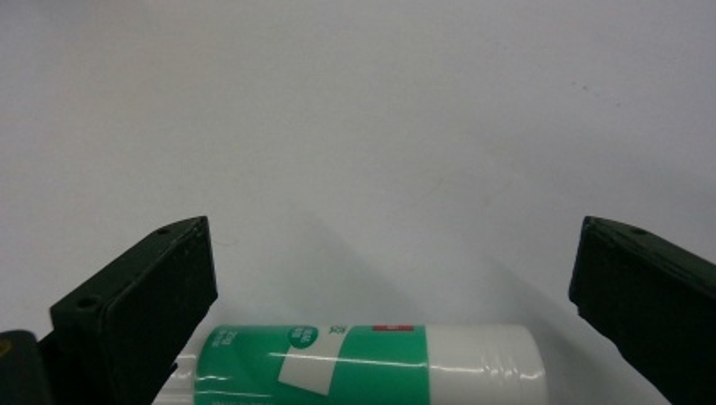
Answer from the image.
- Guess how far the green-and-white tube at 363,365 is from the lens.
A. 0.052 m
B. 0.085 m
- B
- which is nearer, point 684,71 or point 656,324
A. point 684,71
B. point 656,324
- B
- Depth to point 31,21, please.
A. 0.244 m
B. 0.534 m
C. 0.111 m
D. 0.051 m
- A
